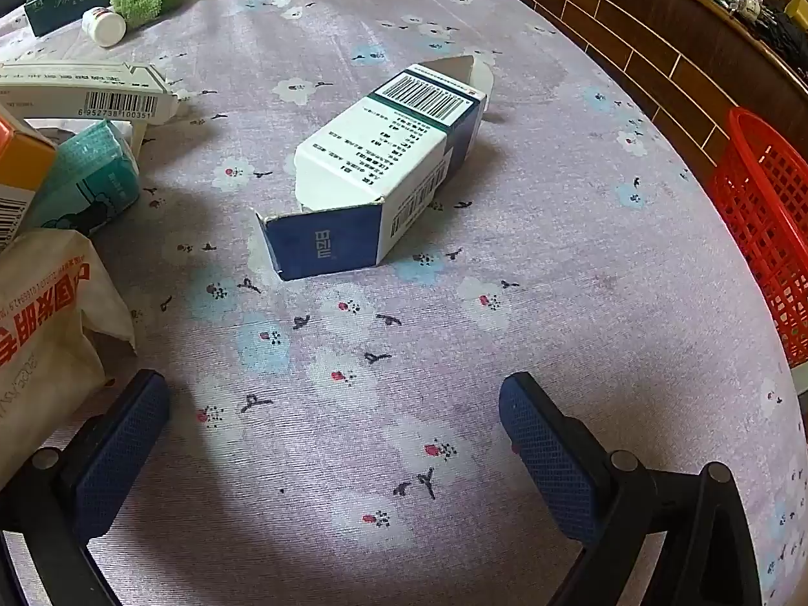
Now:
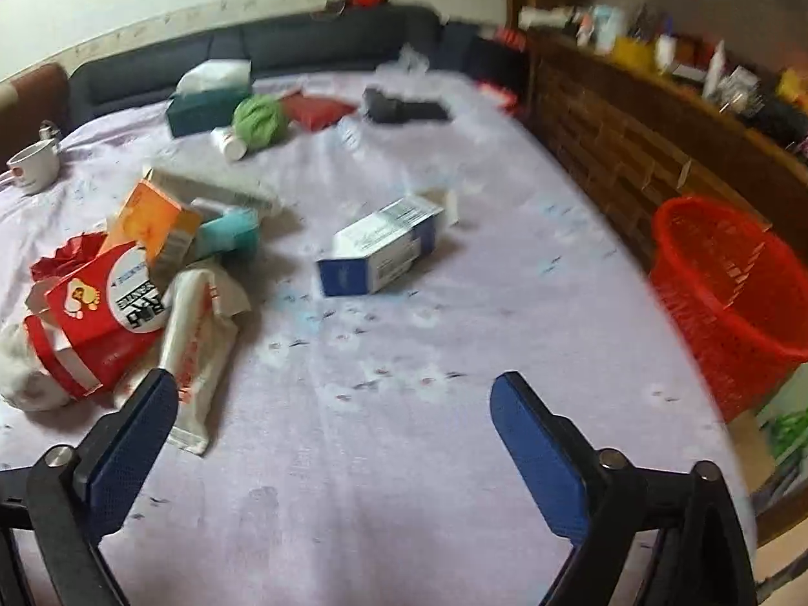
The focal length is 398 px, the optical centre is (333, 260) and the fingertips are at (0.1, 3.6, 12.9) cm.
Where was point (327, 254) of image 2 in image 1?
[280, 186]
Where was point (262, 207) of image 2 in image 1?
[148, 110]
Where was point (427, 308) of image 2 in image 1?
[487, 287]
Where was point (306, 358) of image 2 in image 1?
[279, 436]
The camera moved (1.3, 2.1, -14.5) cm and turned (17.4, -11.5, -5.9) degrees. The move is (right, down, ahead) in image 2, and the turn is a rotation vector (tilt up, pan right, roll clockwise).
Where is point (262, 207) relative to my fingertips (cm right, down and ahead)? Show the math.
Match in image 1: (148, 110)
Lens distortion: too large to triangulate
Estimated depth ~ 31.6 cm
Right of the camera = (x - centre x) * depth / focal length = (262 - 333) * 31.6 / 398 = -5.6 cm
Down from the camera = (y - centre y) * depth / focal length = (207 - 260) * 31.6 / 398 = -4.2 cm
From the fingertips = (right, down, depth) - fingertips = (-5.6, -4.2, 31.6) - (0.1, 3.6, 12.9) = (-5.7, -7.8, 18.7) cm
Between the fingers? no
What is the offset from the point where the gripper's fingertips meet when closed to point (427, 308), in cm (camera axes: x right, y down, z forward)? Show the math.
Match in image 1: (487, 287)
Lens distortion: small
With the camera's turn undone = (487, 287) rotated by (-17.4, 11.5, 5.9) degrees = (595, 450)
Disparity in x = 595 - 427 = 168 px
Pixels from centre = 595 - 333 = 262 px
Depth = (focal length * move right - pixels from centre * move ahead) / disparity = (398 * 1.3 - 262 * (-14.5)) / 168 = (517.4 - (-3799)) / 168 = 4316.4 / 168 = 25.7 cm
Right of the camera = (x - centre x) * depth / focal length = (427 - 333) * 25.7 / 398 = 6.1 cm
Down from the camera = (y - centre y) * depth / focal length = (308 - 260) * 25.7 / 398 = 3.1 cm
From the fingertips = (right, down, depth) - fingertips = (6.1, 3.1, 25.7) - (0.1, 3.6, 12.9) = (6.0, -0.5, 12.8) cm
Between the fingers? no
